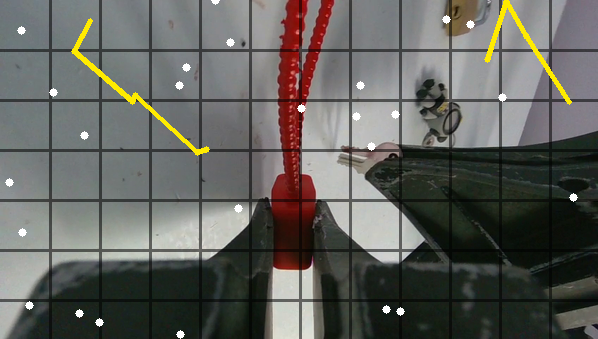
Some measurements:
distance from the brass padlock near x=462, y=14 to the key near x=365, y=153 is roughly 5.7 inches
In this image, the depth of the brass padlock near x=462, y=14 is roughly 8.6 inches.
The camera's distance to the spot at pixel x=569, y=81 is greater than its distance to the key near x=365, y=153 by 13.7 inches.
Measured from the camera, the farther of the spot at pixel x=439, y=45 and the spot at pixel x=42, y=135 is the spot at pixel x=439, y=45.
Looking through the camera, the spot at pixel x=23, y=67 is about 3.1 inches away.
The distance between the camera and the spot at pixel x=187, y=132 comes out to 4.5 inches.
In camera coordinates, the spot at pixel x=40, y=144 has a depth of 3.4 inches.
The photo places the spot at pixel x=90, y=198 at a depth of 3.9 inches.
